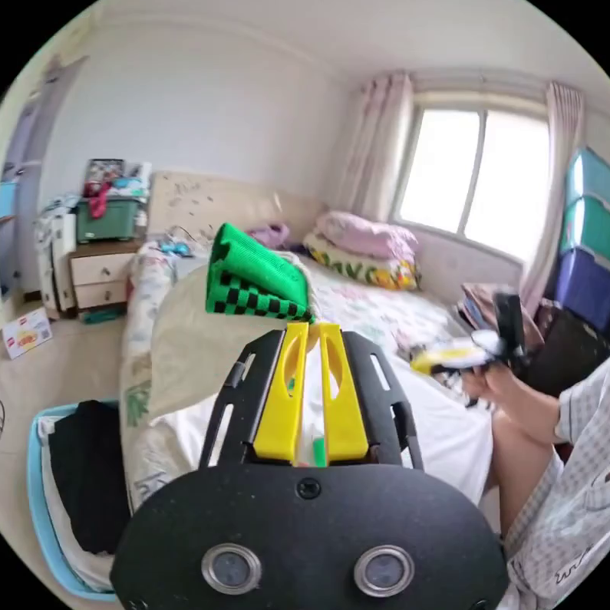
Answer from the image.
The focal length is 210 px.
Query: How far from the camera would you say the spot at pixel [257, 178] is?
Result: ~276.5 centimetres
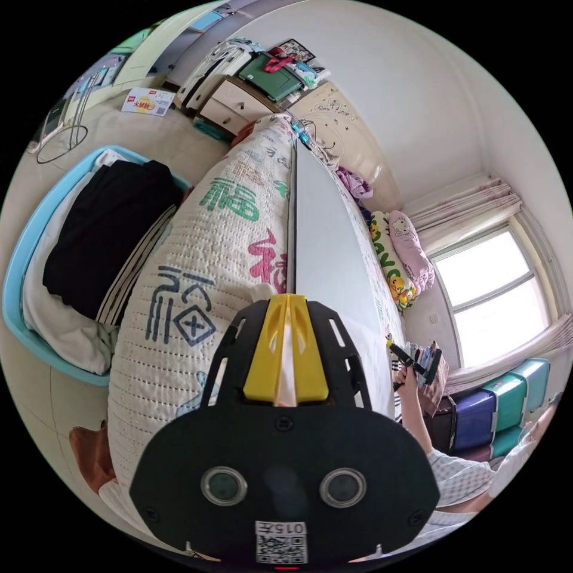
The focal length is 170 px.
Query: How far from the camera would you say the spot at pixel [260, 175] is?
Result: ~46.4 centimetres
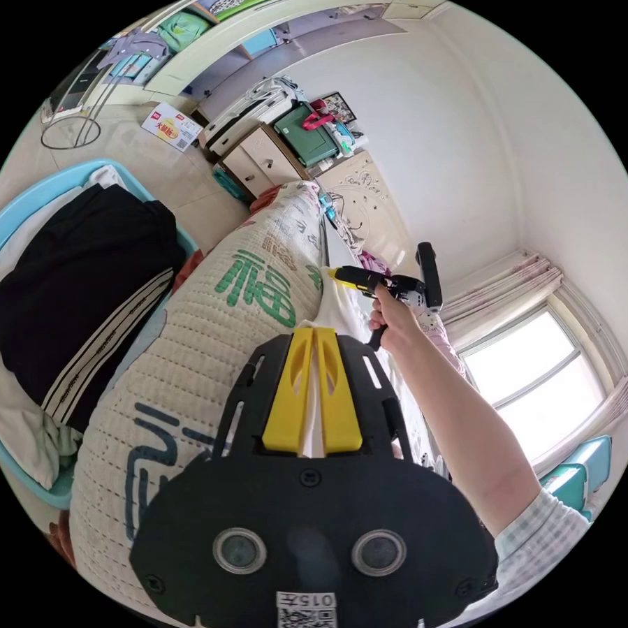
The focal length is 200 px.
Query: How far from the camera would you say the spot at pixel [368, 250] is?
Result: ~270.2 centimetres
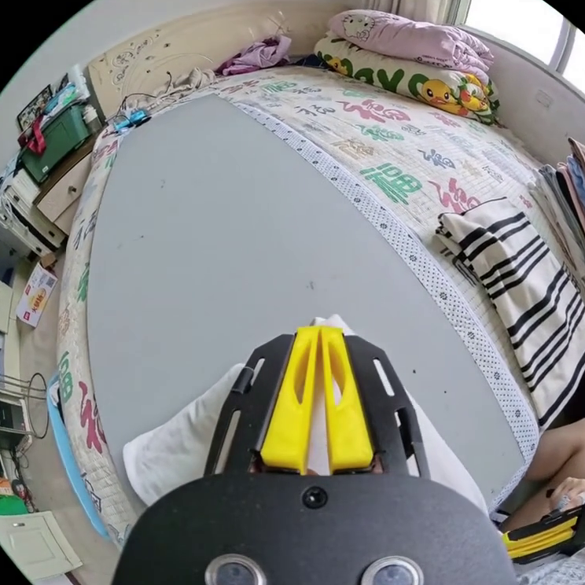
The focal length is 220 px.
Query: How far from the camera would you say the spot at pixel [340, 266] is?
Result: ~35.9 centimetres
